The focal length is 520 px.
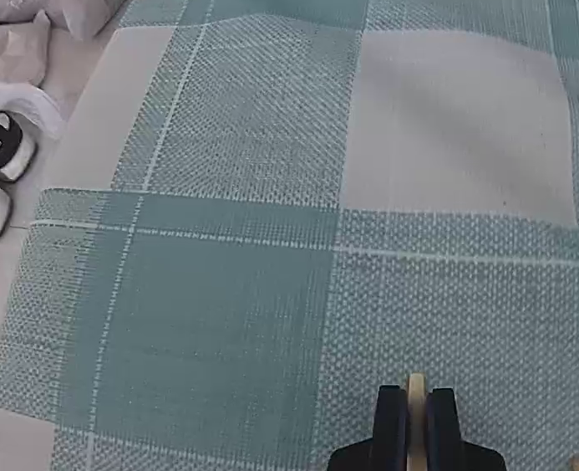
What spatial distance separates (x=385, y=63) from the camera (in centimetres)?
16.6

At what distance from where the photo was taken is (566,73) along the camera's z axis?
0.513 ft

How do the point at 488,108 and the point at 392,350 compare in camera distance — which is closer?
the point at 392,350

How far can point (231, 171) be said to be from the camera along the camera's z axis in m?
0.156

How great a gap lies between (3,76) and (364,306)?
2.798 ft

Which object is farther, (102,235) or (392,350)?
(102,235)

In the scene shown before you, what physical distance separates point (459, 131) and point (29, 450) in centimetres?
16.2

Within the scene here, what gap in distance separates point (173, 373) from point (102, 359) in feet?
0.075

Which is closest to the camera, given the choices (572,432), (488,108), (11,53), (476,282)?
(572,432)

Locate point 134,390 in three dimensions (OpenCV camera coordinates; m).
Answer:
(-0.044, 0.040, 0.133)

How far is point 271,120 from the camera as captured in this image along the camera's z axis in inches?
6.37

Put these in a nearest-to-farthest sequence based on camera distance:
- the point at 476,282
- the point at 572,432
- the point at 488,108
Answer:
the point at 572,432 < the point at 476,282 < the point at 488,108

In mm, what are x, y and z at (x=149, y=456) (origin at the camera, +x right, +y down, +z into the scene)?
(-40, 56, 125)

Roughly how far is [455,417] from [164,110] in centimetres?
13.3

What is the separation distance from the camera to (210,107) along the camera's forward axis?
0.168 meters

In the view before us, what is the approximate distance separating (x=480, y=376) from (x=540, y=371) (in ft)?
0.053

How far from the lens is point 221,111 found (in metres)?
0.166

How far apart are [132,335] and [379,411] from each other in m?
0.074

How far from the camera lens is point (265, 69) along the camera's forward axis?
0.171 meters

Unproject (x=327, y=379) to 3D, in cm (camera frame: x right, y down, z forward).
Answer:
(0.9, 3.6, 12.7)

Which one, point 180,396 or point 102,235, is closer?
point 180,396

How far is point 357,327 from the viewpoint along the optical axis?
0.431 ft

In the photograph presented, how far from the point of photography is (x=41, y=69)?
0.792m
